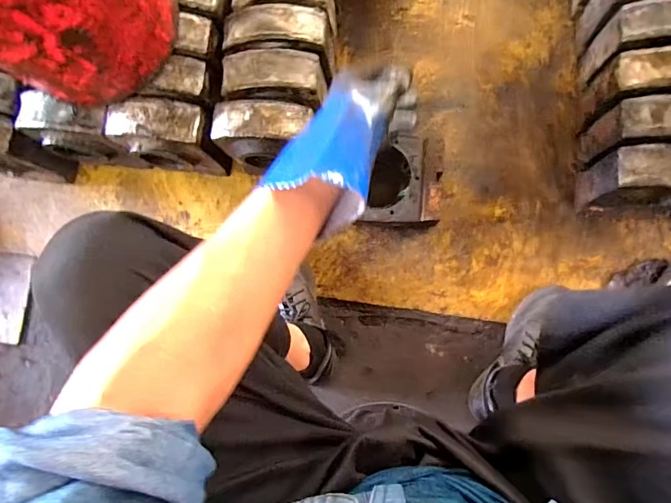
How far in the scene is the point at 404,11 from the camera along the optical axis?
2.809ft

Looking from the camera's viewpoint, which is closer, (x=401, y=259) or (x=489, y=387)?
(x=489, y=387)

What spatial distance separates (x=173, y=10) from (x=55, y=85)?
0.216 metres

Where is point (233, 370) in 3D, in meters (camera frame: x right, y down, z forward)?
(-0.075, 0.088, 0.315)

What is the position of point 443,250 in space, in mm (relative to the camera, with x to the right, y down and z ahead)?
(206, -1, 787)

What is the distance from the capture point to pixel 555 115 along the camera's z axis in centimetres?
79.3

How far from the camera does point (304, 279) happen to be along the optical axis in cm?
76.5

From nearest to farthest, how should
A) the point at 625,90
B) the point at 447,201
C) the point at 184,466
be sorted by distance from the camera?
the point at 184,466, the point at 625,90, the point at 447,201

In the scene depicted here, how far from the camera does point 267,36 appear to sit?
26.83 inches

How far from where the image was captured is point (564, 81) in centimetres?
79.7

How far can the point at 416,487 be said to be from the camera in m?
0.361

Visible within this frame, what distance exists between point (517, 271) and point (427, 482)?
50.4 centimetres

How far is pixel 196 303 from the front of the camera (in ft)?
0.946

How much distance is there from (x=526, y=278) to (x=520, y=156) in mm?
233

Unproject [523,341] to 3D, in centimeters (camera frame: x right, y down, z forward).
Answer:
(31.2, 15.0, 67.9)

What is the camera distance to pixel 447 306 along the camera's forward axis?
77.3cm

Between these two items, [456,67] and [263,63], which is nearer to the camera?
[263,63]

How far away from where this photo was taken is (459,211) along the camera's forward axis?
2.590 ft

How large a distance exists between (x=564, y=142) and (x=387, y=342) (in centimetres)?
51.5

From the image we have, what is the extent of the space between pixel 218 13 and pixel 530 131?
1.999 feet

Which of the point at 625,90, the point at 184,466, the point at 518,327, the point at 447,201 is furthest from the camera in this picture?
the point at 447,201

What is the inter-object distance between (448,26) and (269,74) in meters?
0.412

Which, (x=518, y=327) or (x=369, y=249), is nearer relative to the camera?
(x=518, y=327)
